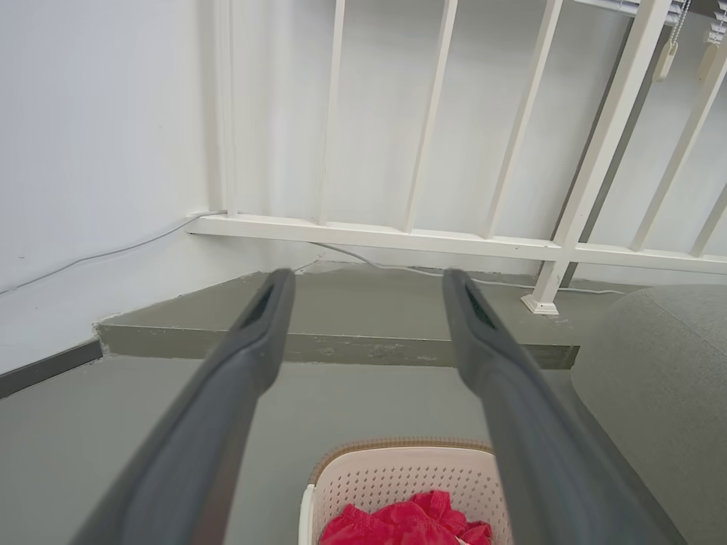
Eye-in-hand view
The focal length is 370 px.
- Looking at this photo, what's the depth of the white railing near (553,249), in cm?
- 86.7 centimeters
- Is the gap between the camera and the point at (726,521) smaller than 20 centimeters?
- no
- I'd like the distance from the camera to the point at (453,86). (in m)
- 0.895 meters
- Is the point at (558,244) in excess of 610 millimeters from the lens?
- yes
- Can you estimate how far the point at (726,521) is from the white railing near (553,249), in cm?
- 57.4 centimeters
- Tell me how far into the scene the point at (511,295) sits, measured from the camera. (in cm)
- 99.5 centimeters
